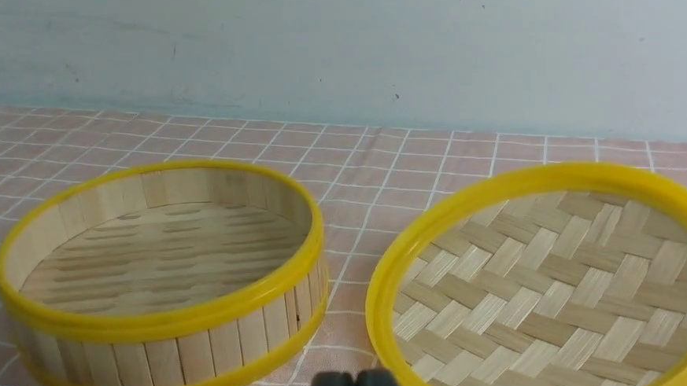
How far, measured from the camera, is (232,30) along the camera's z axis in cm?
81.3

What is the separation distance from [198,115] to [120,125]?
9.3 cm

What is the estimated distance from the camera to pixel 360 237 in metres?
0.592

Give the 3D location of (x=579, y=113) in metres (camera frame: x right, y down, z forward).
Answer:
(0.242, -0.081, 0.749)

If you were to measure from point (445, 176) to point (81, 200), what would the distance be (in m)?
0.329

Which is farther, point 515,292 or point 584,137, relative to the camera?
point 584,137

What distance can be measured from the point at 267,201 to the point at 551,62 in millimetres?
341

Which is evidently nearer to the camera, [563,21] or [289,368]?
[289,368]

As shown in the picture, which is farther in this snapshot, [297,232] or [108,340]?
[297,232]

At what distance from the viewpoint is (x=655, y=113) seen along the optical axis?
2.394ft

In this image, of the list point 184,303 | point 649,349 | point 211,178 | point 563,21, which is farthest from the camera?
point 563,21

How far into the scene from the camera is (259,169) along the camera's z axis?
57.3 cm

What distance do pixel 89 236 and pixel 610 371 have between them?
394 millimetres

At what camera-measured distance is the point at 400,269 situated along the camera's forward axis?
51.5cm

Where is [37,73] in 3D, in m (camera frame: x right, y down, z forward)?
(-0.392, -0.153, 0.918)

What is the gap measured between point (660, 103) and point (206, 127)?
19.05 inches

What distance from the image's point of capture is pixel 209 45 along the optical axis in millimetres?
830

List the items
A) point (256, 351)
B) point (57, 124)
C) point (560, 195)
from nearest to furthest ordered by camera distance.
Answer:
point (256, 351) < point (560, 195) < point (57, 124)

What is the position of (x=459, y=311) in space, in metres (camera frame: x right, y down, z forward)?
(0.078, 0.080, 0.480)

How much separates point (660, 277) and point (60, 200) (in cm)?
42.7

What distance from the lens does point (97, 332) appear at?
1.326ft

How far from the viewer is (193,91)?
0.866 meters

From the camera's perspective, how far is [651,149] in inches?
28.22
